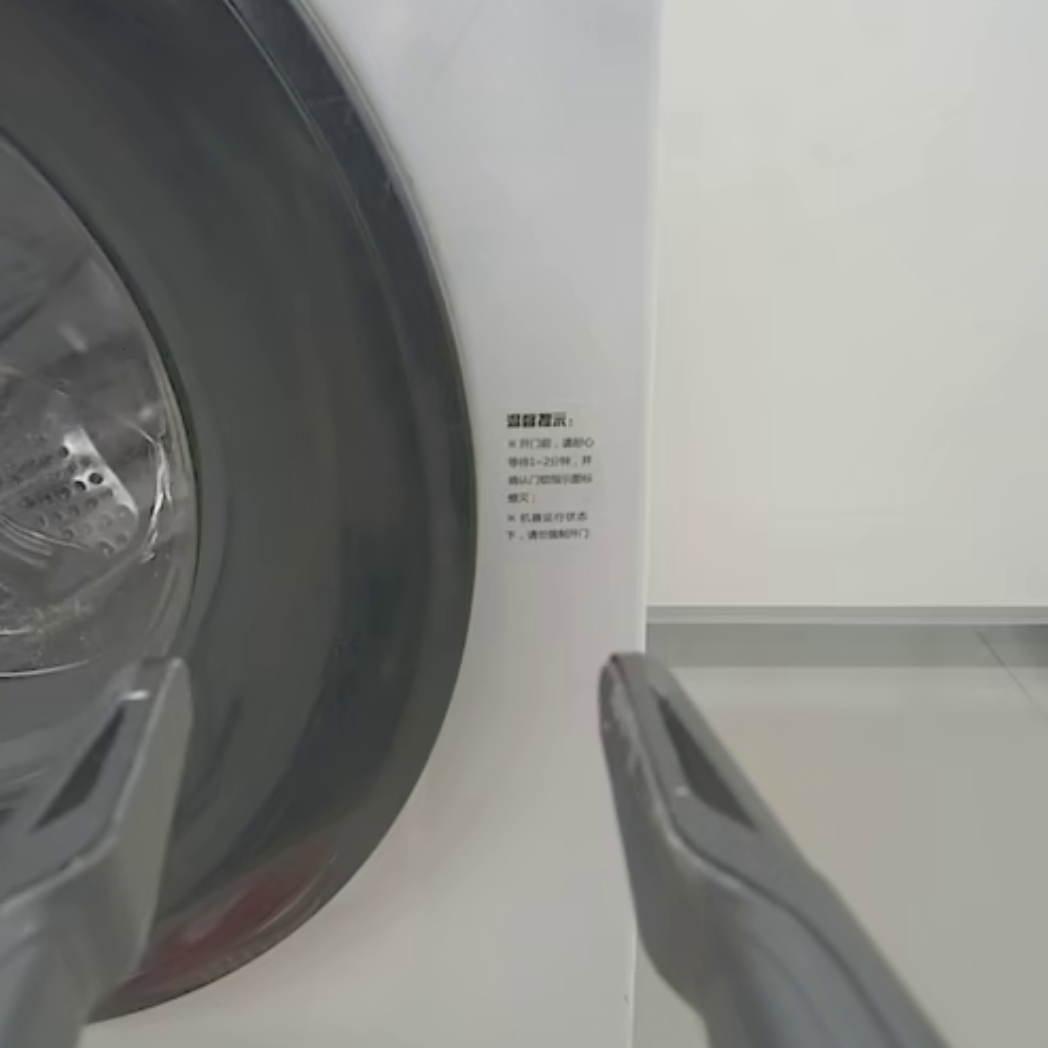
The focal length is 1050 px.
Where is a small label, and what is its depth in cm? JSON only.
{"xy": [546, 440], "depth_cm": 34.4}
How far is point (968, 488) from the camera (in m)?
0.948
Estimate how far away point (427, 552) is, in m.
0.336
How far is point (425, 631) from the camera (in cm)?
34.7
